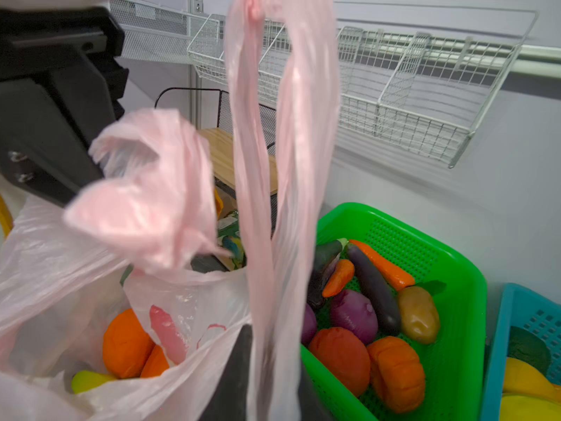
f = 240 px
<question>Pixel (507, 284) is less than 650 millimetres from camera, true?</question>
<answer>yes</answer>
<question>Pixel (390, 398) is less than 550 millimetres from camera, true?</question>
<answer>yes</answer>
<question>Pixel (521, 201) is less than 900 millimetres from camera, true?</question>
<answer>yes</answer>
